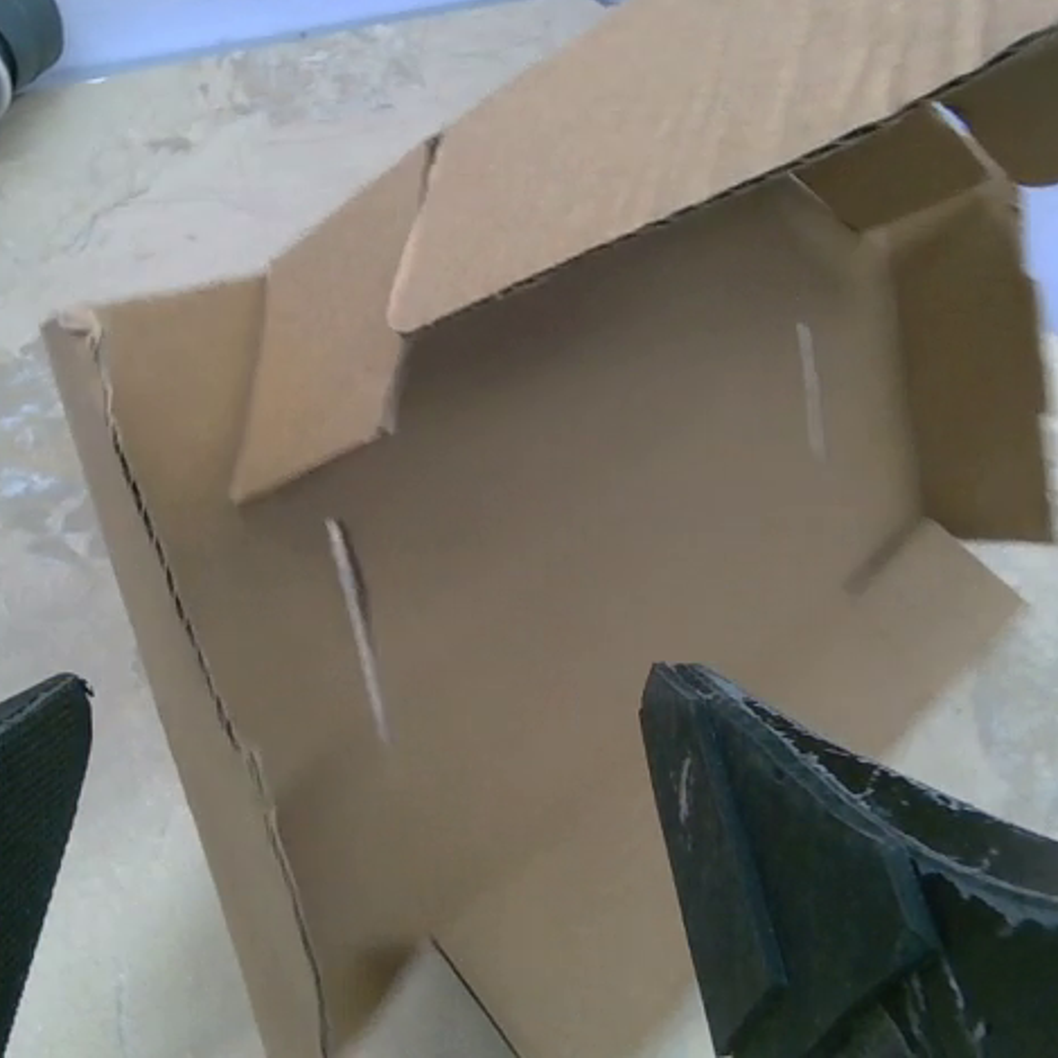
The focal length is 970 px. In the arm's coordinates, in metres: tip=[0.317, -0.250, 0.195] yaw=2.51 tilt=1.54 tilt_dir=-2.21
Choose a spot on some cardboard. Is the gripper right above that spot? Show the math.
Cardboard: at (434, 465)
Going straight down, the gripper lands at: (309, 922)
Gap right in the picture ≈ 0.019 m
Gap up in the picture ≈ 0.097 m
Picture right, in the arm's axes = (cos(yaw), sin(yaw)) = (cos(2.51), sin(2.51)) = (-0.807, 0.590)
Picture up, in the arm's axes = (-sin(yaw), cos(yaw)) = (-0.590, -0.807)
Move = gap right × picture right + gap up × picture up = 0.019 × (-0.807, 0.590) + 0.097 × (-0.590, -0.807) = (-0.073, -0.067) m
Goal = tip + move = (0.317, -0.250) + (-0.073, -0.067) = (0.244, -0.317) m
Distance to move = √((-0.073)² + (-0.067)²) = 0.099 m
Lined up (within 0.02 m)? 0.099 ≥ 0.02, so no
